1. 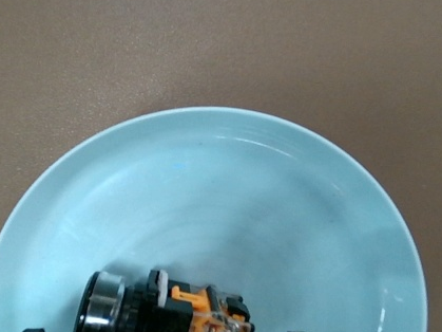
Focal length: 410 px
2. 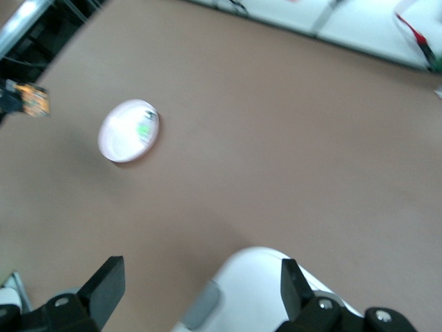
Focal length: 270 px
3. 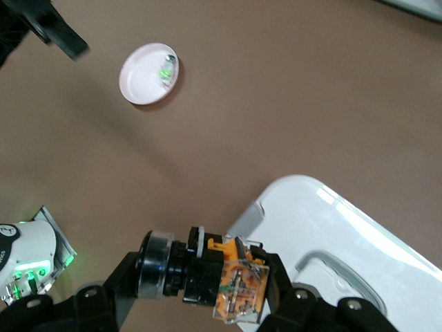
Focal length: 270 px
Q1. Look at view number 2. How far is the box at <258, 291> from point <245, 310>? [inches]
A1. 1.1

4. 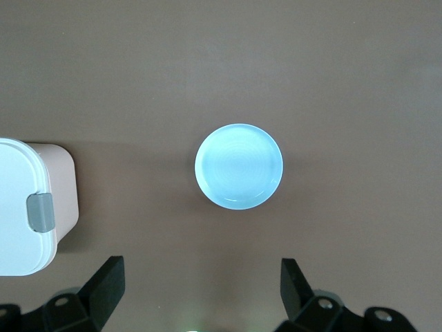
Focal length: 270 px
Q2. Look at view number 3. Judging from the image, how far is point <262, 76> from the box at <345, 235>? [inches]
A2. 16.6

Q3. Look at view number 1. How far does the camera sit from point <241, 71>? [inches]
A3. 7.0

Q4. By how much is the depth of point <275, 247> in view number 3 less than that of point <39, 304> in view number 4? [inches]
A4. 10.0

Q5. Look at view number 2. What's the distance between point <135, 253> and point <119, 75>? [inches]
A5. 21.9

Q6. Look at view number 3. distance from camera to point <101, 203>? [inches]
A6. 27.6

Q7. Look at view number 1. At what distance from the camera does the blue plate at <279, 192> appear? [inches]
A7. 7.1

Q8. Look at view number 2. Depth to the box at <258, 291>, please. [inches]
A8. 12.4

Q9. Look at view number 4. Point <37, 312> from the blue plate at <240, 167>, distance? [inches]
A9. 19.3

